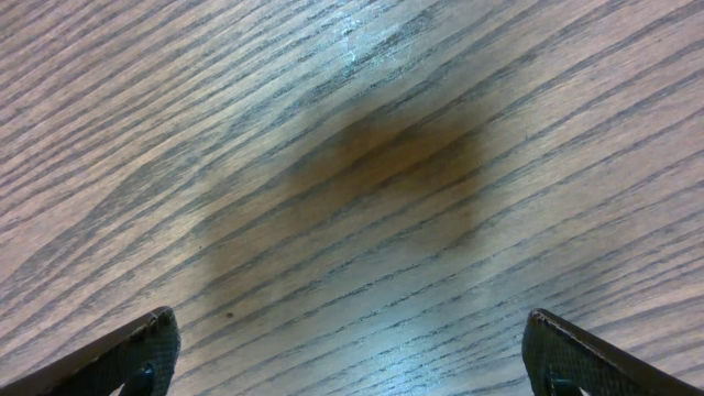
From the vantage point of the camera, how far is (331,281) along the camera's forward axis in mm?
131

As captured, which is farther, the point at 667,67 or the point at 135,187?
the point at 135,187

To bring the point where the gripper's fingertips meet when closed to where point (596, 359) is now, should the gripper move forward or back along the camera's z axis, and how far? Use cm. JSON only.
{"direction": "back", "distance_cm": 2.7}

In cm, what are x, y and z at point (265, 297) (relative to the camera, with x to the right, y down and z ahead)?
(-3.1, 3.8, 13.4)

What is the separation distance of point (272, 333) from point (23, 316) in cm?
10.3

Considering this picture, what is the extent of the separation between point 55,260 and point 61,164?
0.039 meters

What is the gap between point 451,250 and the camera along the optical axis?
0.125 metres

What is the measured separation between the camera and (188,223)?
130 millimetres

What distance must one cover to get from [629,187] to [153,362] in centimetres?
14.8

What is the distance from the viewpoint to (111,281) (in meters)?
0.138

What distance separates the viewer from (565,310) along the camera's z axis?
12.6 cm

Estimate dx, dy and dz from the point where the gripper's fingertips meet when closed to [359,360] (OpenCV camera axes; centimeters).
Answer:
(0.4, 2.8, 4.2)

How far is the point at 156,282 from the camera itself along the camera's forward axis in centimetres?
13.6

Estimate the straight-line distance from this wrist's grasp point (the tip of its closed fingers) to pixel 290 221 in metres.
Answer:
0.046

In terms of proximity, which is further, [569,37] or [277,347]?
[277,347]

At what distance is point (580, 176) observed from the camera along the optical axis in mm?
116

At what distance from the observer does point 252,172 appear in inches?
4.88

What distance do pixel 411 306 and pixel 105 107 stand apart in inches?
5.10

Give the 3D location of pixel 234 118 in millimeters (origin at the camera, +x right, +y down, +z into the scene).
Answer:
(-38, -26, 120)

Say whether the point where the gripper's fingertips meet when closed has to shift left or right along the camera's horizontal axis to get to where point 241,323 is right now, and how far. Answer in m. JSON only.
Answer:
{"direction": "left", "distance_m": 0.041}

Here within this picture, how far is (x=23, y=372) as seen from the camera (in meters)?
0.150

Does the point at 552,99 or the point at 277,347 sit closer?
the point at 552,99

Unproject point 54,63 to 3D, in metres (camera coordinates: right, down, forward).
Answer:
(-0.101, -0.046, 0.121)

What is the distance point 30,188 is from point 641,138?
0.213 m

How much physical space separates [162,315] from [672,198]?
6.18 inches
